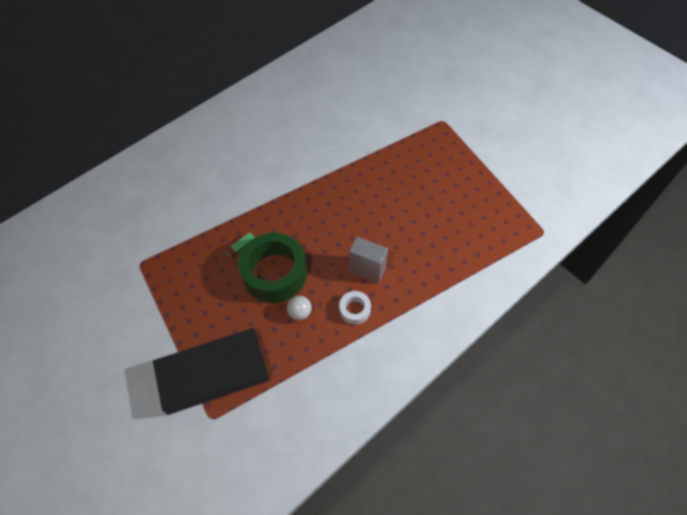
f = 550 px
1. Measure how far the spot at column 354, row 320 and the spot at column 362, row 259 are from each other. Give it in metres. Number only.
0.100
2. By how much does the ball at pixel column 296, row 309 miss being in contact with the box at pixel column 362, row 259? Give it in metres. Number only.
0.092
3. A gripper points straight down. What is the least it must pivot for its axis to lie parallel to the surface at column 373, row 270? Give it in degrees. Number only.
0
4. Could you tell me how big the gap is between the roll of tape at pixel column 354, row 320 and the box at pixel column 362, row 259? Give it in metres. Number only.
0.035
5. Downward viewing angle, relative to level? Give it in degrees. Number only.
61
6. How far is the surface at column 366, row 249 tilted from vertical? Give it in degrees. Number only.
90
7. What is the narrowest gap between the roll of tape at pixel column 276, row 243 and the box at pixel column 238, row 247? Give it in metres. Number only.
0.018
